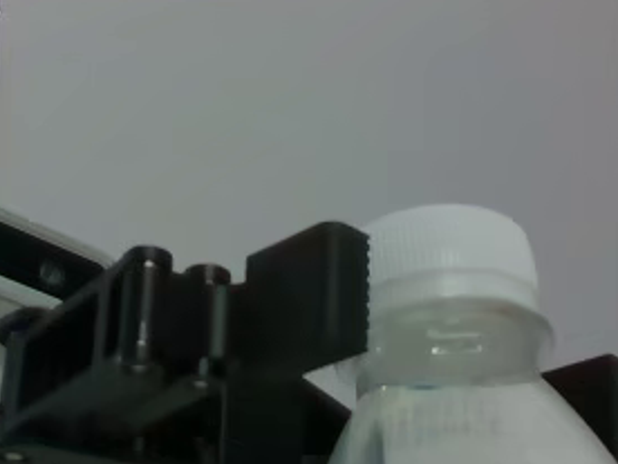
The distance between the camera and pixel 63,209 comes out to 758 millimeters.
Looking through the camera, pixel 576,196 is about 840 millimeters away.
The depth at pixel 451,171 is 819 millimeters.
